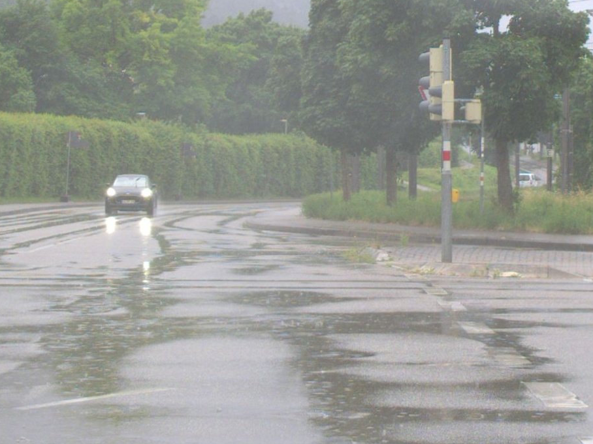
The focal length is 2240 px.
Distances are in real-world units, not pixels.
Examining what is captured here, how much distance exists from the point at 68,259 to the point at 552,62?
761 inches

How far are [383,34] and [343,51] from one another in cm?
1039

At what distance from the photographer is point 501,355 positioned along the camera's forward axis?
17.6m

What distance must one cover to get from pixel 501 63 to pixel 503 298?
86.2 feet

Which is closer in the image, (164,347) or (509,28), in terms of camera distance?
(164,347)

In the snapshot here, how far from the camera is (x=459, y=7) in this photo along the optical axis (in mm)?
50981

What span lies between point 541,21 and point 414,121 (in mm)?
8174

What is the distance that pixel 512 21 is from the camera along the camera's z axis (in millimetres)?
53962

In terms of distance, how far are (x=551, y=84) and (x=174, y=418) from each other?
38.6 metres

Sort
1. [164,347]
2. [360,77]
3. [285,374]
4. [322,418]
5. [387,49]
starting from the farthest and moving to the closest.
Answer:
[360,77], [387,49], [164,347], [285,374], [322,418]

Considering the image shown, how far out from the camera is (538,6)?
2020 inches

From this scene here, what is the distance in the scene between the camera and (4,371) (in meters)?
15.6

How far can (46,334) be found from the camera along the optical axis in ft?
62.2

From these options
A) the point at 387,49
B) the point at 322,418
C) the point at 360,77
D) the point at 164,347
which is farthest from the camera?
the point at 360,77

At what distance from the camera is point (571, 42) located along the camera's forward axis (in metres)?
52.0

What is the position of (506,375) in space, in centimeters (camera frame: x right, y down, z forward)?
(147, 107, 1578)

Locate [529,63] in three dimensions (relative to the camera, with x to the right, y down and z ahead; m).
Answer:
(5.35, -3.61, 51.22)

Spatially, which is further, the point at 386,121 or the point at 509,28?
the point at 386,121

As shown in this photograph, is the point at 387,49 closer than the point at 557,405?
No

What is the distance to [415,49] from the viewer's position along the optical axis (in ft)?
171

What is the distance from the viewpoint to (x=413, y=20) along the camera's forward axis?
5191 cm

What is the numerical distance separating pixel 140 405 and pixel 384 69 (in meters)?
39.3

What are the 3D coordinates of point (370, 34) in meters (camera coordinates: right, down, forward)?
(1.79, -4.52, 54.09)
